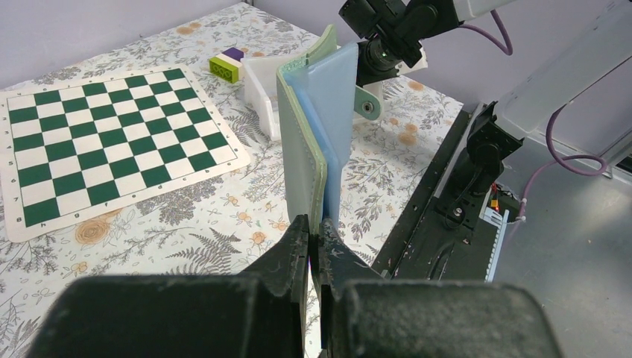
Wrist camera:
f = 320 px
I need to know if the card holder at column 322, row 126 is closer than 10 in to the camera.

yes

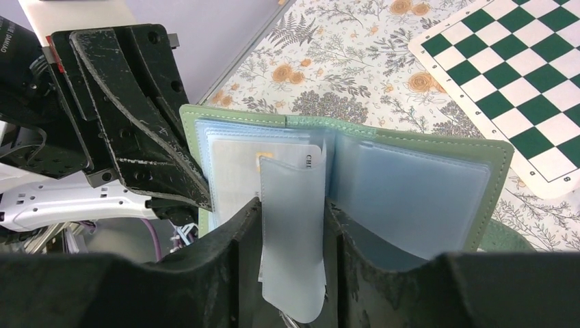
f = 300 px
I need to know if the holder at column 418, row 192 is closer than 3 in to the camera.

no

